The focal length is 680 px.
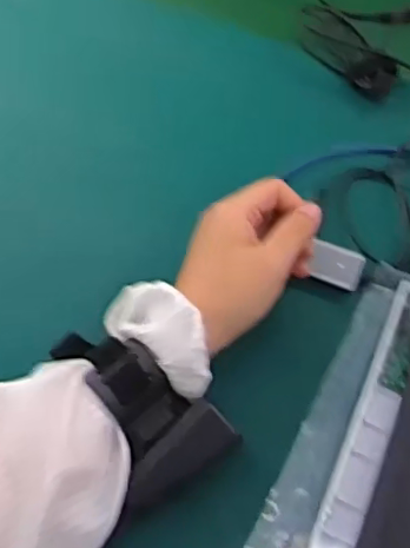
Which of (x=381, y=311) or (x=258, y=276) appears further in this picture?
(x=381, y=311)

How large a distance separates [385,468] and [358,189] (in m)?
0.202

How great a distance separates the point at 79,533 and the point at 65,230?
32.3cm

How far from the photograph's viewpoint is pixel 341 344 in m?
0.454

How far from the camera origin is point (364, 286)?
46.7cm

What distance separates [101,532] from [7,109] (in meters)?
0.382

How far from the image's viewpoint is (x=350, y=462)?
1.344 feet

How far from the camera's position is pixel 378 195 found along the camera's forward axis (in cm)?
49.6

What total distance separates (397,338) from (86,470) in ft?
0.691

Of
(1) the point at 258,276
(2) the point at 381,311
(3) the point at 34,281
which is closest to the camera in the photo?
(1) the point at 258,276

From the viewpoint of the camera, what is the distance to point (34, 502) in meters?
0.359

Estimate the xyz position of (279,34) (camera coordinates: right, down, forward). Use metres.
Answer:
(0.066, -0.210, 0.575)

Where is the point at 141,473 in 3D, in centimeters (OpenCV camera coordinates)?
(-3.4, 10.8, 39.2)

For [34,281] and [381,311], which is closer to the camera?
[381,311]

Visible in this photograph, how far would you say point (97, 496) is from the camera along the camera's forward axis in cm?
37.8

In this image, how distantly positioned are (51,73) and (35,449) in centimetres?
36.5

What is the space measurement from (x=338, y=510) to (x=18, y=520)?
0.173 meters

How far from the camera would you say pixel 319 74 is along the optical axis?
0.551m

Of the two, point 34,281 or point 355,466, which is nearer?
point 355,466

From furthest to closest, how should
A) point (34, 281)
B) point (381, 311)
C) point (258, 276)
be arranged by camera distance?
point (34, 281) → point (381, 311) → point (258, 276)

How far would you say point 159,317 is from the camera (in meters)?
0.390

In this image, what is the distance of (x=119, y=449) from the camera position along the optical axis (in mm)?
386

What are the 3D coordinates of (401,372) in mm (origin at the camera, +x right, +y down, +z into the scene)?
(125, 62, 434)
